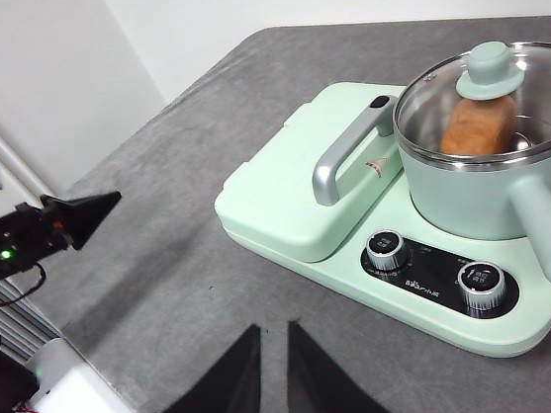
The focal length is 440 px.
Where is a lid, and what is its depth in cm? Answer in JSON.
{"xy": [546, 97], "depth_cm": 37.7}
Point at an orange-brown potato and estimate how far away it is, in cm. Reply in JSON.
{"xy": [480, 128], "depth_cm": 35.9}
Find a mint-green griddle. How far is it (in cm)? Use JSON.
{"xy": [305, 207], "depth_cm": 44.6}
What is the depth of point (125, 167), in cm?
84.5
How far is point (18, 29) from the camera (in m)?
1.250
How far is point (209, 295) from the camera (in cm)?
53.9
